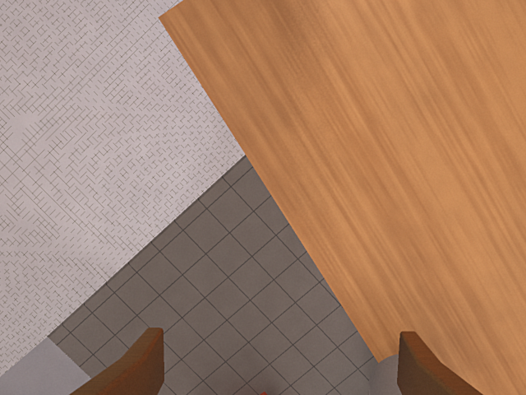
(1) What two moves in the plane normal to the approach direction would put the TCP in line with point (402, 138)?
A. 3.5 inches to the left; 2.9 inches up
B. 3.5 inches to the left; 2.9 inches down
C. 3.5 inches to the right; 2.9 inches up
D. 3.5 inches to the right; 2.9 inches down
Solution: C. 3.5 inches to the right; 2.9 inches up
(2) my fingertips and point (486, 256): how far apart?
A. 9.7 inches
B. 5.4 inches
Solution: A. 9.7 inches
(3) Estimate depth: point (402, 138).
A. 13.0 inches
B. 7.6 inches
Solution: A. 13.0 inches
